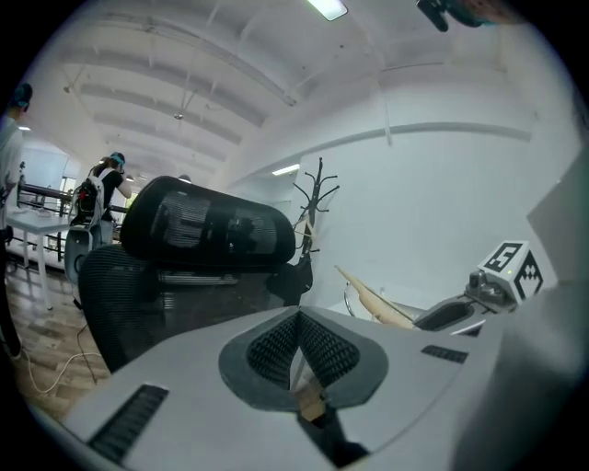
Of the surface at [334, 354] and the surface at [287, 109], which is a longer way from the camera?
The surface at [287, 109]
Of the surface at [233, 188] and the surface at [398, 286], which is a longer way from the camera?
The surface at [233, 188]
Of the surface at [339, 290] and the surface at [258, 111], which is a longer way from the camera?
The surface at [258, 111]
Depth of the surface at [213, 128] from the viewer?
About 2.84 m
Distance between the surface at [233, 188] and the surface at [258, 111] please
About 2.09 m
